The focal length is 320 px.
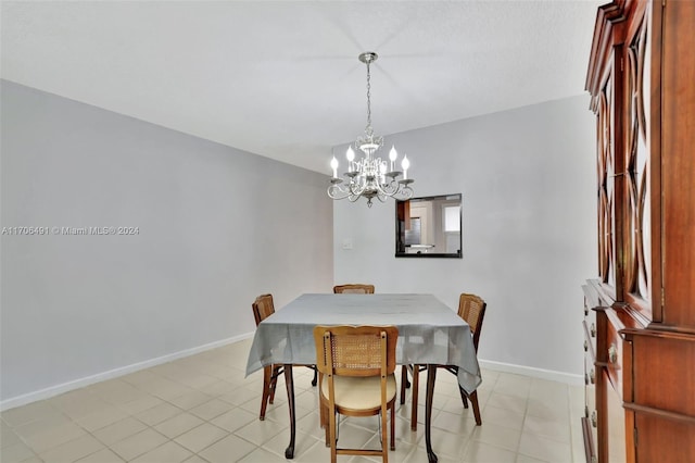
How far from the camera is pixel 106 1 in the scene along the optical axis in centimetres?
178

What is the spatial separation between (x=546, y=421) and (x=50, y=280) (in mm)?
4214

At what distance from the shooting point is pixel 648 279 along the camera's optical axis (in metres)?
0.88

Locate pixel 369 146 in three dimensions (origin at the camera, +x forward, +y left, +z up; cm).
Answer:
(251, -17, 66)

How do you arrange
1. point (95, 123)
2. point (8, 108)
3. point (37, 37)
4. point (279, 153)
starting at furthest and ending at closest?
1. point (279, 153)
2. point (95, 123)
3. point (8, 108)
4. point (37, 37)

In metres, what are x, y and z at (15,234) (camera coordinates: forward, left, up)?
(2.68, 2.75, -0.02)

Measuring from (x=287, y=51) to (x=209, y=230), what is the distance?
8.86 ft

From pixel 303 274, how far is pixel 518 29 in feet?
15.2

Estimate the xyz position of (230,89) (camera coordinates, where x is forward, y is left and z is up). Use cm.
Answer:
(283, 102, 124)

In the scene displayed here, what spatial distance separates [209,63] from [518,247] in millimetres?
3218

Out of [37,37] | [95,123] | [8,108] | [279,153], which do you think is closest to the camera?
[37,37]

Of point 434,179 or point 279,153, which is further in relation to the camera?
point 279,153

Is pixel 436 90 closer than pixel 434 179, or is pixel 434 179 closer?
pixel 436 90

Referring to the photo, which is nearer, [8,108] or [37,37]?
[37,37]

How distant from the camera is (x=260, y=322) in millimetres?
2295

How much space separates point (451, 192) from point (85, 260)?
3.79 metres

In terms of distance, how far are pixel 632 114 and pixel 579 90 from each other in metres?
2.28

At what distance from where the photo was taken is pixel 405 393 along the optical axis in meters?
2.74

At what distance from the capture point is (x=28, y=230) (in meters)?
2.75

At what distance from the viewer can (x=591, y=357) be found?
1527 mm

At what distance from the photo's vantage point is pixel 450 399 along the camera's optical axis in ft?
8.84

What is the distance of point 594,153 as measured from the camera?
9.59ft

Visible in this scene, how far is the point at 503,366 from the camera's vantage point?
3309mm
